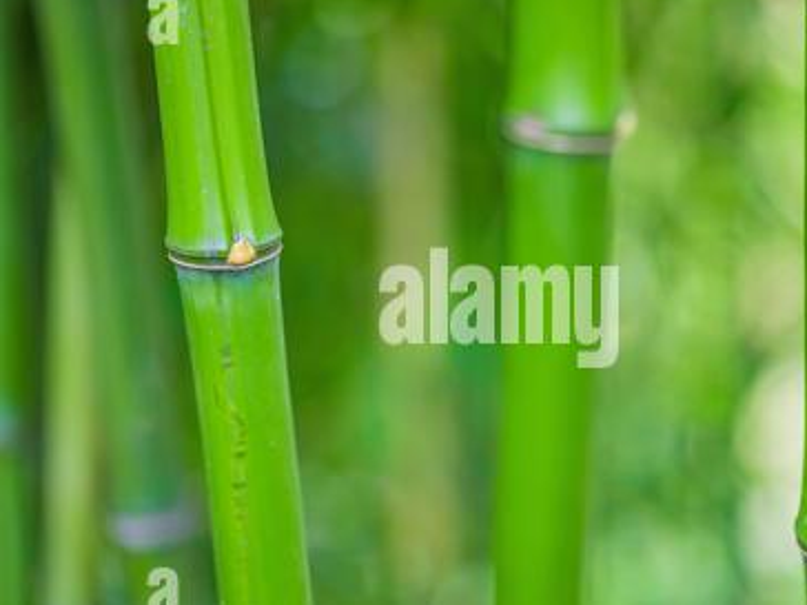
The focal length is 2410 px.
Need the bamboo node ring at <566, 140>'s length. 5 centimeters.
